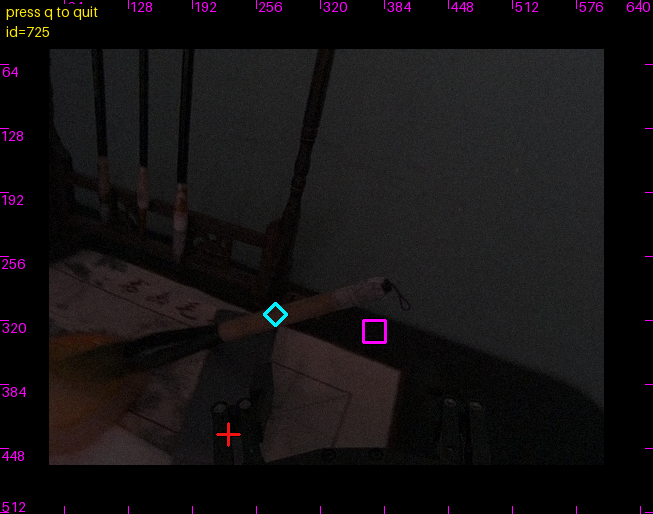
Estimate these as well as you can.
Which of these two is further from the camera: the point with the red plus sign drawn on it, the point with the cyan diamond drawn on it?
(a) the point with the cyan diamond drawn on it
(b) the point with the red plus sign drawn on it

a

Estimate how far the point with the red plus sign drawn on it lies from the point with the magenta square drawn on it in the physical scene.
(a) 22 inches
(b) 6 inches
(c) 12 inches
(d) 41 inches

c

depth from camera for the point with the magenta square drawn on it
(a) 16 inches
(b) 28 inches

a

